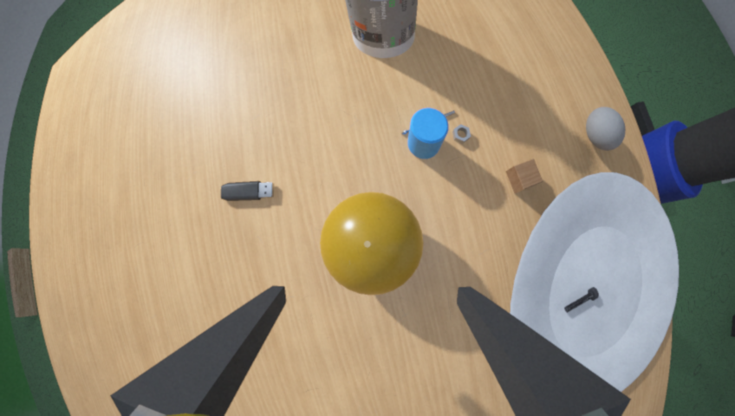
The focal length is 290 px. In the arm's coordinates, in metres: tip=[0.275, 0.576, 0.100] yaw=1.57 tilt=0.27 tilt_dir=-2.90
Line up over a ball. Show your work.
Ball: at (371, 243)
Spot straight below the gripper: (374, 287)
Error right in the picture ~ -0.001 m
Error up in the picture ~ 0.025 m
Picture right, in the arm's axes = (cos(yaw), sin(yaw)) = (cos(1.57), sin(1.57)) = (0.001, 1.000)
Picture up, in the arm's axes = (-sin(yaw), cos(yaw)) = (-1.000, 0.001)
Move = error right * picture right + error up * picture up = -0.001 * (0.001, 1.000) + 0.025 * (-1.000, 0.001) = (-0.025, -0.001) m
Target = tip + move = (0.275, 0.576) + (-0.025, -0.001) = (0.250, 0.575) m
Distance to move = sqrt((-0.025)**2 + (-0.001)**2) = 0.025 m
Lined up already (within 0.02 m)? 0.025 >= 0.02, so no
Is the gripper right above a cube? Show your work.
Cube: at (523, 176)
Spot straight below the gripper: (374, 287)
Error right in the picture ~ 0.111 m
Error up in the picture ~ 0.073 m
Picture right, in the arm's axes = (cos(yaw), sin(yaw)) = (cos(1.57), sin(1.57)) = (0.001, 1.000)
Picture up, in the arm's axes = (-sin(yaw), cos(yaw)) = (-1.000, 0.001)
Move = error right * picture right + error up * picture up = 0.111 * (0.001, 1.000) + 0.073 * (-1.000, 0.001) = (-0.073, 0.111) m
Target = tip + move = (0.275, 0.576) + (-0.073, 0.111) = (0.202, 0.687) m
Distance to move = sqrt((-0.073)**2 + 0.111**2) = 0.133 m
Lined up (within 0.02 m)? 0.133 >= 0.02, so no
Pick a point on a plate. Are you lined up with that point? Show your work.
Plate: at (608, 257)
Spot straight below the gripper: (374, 287)
Error right in the picture ~ 0.210 m
Error up in the picture ~ 0.006 m
Picture right, in the arm's axes = (cos(yaw), sin(yaw)) = (cos(1.57), sin(1.57)) = (0.001, 1.000)
Picture up, in the arm's axes = (-sin(yaw), cos(yaw)) = (-1.000, 0.001)
Move = error right * picture right + error up * picture up = 0.210 * (0.001, 1.000) + 0.006 * (-1.000, 0.001) = (-0.006, 0.210) m
Target = tip + move = (0.275, 0.576) + (-0.006, 0.210) = (0.269, 0.786) m
Distance to move = sqrt((-0.006)**2 + 0.210**2) = 0.210 m
Lined up (within 0.02 m)? 0.210 >= 0.02, so no
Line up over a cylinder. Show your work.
Cylinder: at (426, 133)
Spot straight below the gripper: (374, 287)
Error right in the picture ~ 0.034 m
Error up in the picture ~ 0.097 m
Picture right, in the arm's axes = (cos(yaw), sin(yaw)) = (cos(1.57), sin(1.57)) = (0.001, 1.000)
Picture up, in the arm's axes = (-sin(yaw), cos(yaw)) = (-1.000, 0.001)
Move = error right * picture right + error up * picture up = 0.034 * (0.001, 1.000) + 0.097 * (-1.000, 0.001) = (-0.097, 0.034) m
Target = tip + move = (0.275, 0.576) + (-0.097, 0.034) = (0.178, 0.610) m
Distance to move = sqrt((-0.097)**2 + 0.034**2) = 0.103 m
Lined up already (within 0.02 m)? 0.103 >= 0.02, so no
